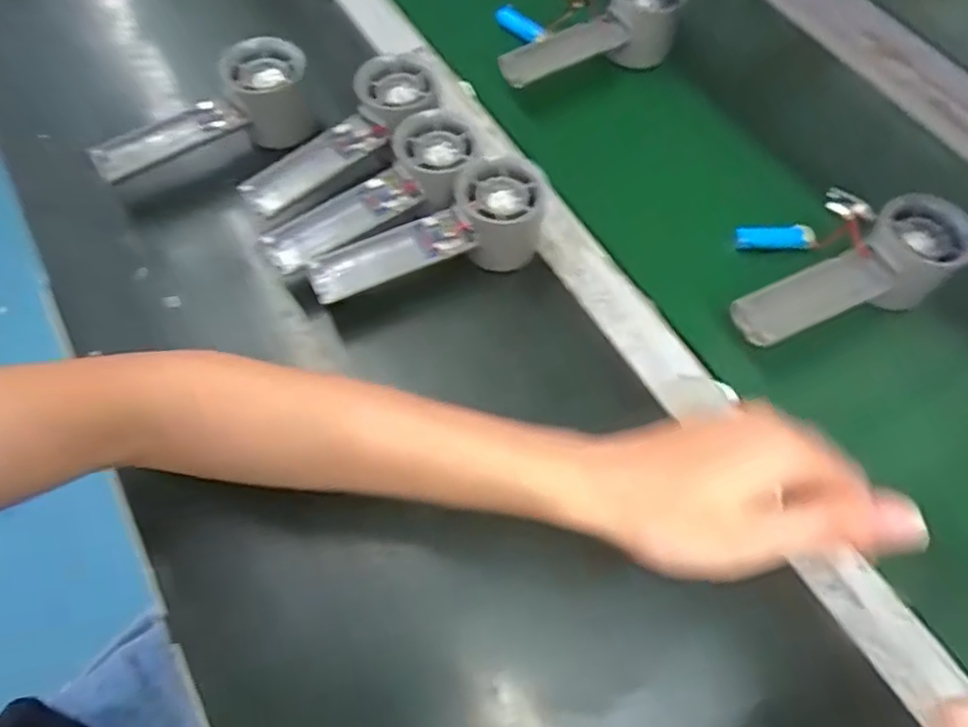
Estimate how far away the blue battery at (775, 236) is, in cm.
45.9
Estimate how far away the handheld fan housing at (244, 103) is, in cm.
47.4
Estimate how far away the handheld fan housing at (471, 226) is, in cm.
42.3
